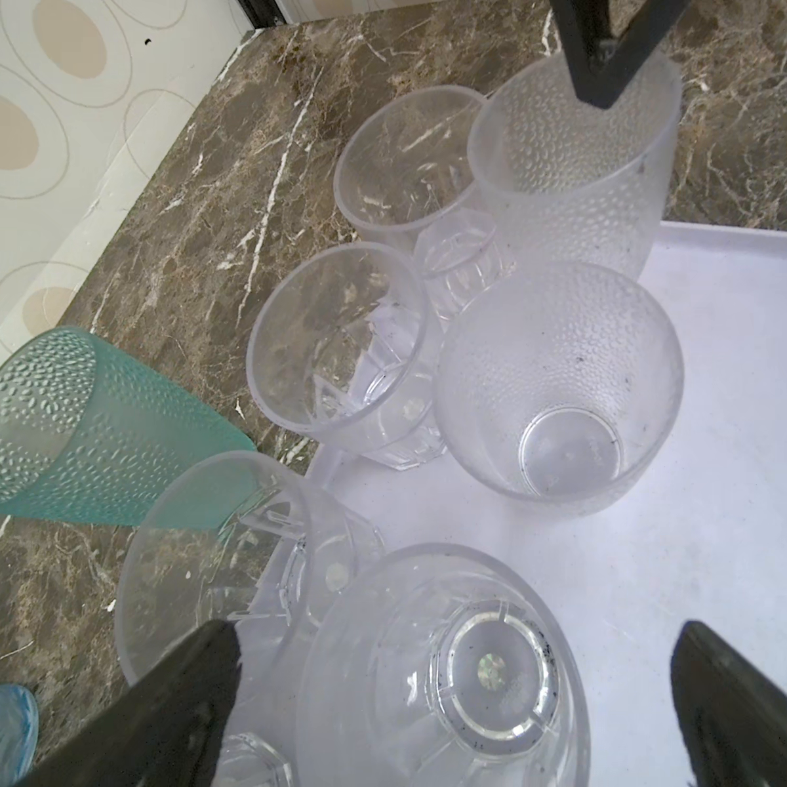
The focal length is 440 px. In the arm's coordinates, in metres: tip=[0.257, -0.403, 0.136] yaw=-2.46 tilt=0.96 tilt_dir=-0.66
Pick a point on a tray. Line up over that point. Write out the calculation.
Tray: pixel (772, 531)
Where the gripper would land: (536, 636)
Gap right in the picture ≈ 0.103 m
Gap up in the picture ≈ 0.036 m
Picture right, in the arm's axes = (cos(yaw), sin(yaw)) = (cos(-2.46), sin(-2.46)) = (-0.777, -0.630)
Picture up, in the arm's axes = (-sin(yaw), cos(yaw)) = (0.630, -0.777)
Move = gap right × picture right + gap up × picture up = 0.103 × (-0.777, -0.630) + 0.036 × (0.630, -0.777) = (-0.057, -0.093) m
New position = tip + move = (0.257, -0.403) + (-0.057, -0.093) = (0.200, -0.496) m
Length of the move = √((-0.057)² + (-0.093)²) = 0.109 m
Lined up already (within 0.02 m)? 0.109 ≥ 0.02, so no
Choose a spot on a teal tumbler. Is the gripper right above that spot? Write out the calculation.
Teal tumbler: pixel (82, 430)
Where the gripper would land: (536, 636)
Gap right in the picture ≈ -0.160 m
Gap up in the picture ≈ 0.072 m
Picture right, in the arm's axes = (cos(yaw), sin(yaw)) = (cos(-2.46), sin(-2.46)) = (-0.777, -0.630)
Picture up, in the arm's axes = (-sin(yaw), cos(yaw)) = (0.630, -0.777)
Move = gap right × picture right + gap up × picture up = -0.160 × (-0.777, -0.630) + 0.072 × (0.630, -0.777) = (0.170, 0.045) m
New position = tip + move = (0.257, -0.403) + (0.170, 0.045) = (0.427, -0.358) m
Length of the move = √(0.170² + 0.045²) = 0.176 m
Lined up (within 0.02 m)? 0.176 ≥ 0.02, so no
